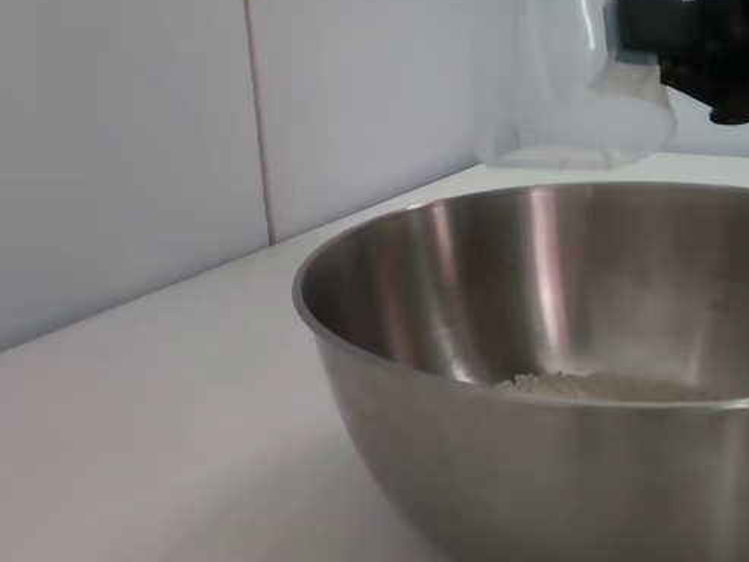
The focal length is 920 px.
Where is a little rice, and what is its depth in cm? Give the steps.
Pixel: (606, 386)
Edge pixels: (507, 381), (704, 393)
Apparent size = √((704 − 507)² + (393 − 381)²) = 197 px
Physical size ≈ 8.5 cm
Distance from the camera = focal length × physical size ÷ apparent size = 920 × 8.5 ÷ 197 = 39.7 cm
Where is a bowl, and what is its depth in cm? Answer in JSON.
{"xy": [606, 442], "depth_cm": 22.1}
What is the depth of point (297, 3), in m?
0.68
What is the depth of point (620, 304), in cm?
41.8
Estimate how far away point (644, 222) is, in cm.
42.0
